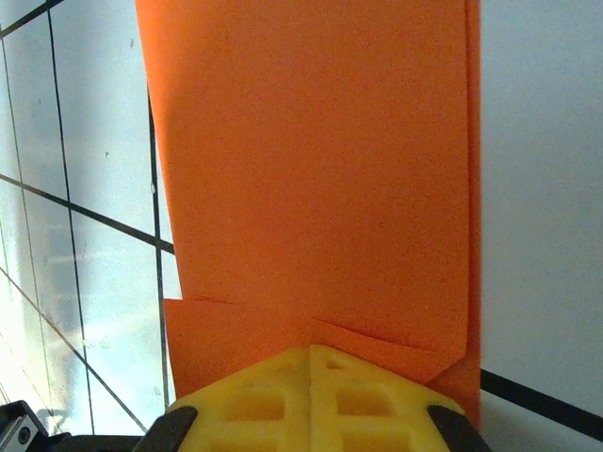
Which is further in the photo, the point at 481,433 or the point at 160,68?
the point at 160,68

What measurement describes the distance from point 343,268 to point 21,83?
0.850 feet

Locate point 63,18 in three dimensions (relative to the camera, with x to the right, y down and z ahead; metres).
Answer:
(-0.110, -0.098, 0.171)

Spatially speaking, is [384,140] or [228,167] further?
[228,167]

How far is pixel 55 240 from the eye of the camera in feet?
0.769

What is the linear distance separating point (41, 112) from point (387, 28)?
0.222 m

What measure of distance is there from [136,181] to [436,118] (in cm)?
12.1

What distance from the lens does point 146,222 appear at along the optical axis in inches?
5.74

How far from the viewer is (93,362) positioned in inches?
8.61

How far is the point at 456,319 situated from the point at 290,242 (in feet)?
0.140

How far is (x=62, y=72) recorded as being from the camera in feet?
0.598

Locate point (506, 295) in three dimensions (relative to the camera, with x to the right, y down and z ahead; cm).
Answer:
(3.5, 1.1, 6.2)

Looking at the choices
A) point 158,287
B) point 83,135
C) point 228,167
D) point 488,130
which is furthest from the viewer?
point 83,135

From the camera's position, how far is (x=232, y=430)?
5.8cm

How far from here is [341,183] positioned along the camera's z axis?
0.081 metres

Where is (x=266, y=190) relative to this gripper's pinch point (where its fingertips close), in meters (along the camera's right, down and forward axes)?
(-0.011, -0.045, 0.004)

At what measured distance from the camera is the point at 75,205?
19.8cm

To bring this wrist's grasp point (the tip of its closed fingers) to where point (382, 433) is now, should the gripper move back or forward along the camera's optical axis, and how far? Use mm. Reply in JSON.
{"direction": "back", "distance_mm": 36}

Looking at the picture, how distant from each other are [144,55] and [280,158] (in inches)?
2.73

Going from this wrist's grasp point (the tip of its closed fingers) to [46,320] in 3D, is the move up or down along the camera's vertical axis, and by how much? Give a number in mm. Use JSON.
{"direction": "down", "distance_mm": 35}

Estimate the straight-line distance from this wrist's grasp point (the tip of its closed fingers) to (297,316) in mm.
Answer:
13

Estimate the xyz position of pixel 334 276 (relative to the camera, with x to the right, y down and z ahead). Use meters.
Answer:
(0.008, 0.011, 0.087)

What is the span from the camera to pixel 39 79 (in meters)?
0.208

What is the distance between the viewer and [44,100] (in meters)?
0.207

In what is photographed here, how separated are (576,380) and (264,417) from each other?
0.178ft

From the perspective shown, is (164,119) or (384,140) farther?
(164,119)

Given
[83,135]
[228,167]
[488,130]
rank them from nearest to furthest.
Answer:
[488,130] < [228,167] < [83,135]
